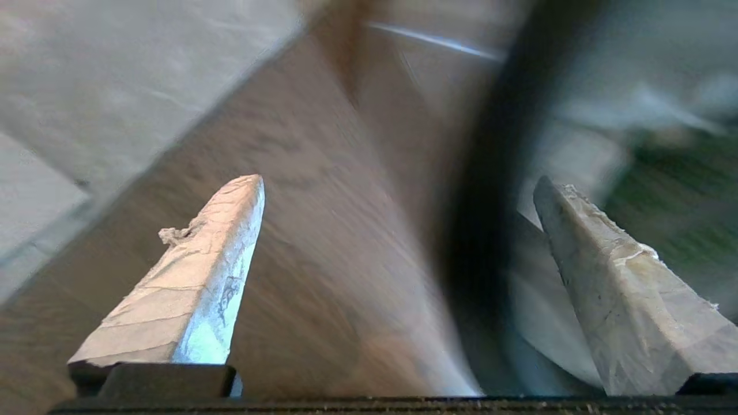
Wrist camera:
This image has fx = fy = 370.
- The spot at pixel x=43, y=376 and the spot at pixel x=142, y=101: which one is nearer to the camera?
- the spot at pixel x=142, y=101
- Please tell me whether the spot at pixel x=312, y=354 or the spot at pixel x=328, y=85 is farther from the camera.
- the spot at pixel x=312, y=354
- i need the depth for the spot at pixel x=326, y=280
Give it in centimeters.
- 49.2 centimetres
- Check: the spot at pixel x=428, y=148 nearer than 59 centimetres to camera?
- yes
- depth of the spot at pixel x=433, y=277
Give it in centimeters.
- 51.0 centimetres
- How much distance lies between the spot at pixel x=328, y=85 and the spot at pixel x=326, y=280, point to point, in centimeters?
- 24.6 centimetres
- Using depth, how far is the spot at pixel x=142, y=101 from the spot at pixel x=43, y=376, in centimeters?
- 42.1 centimetres
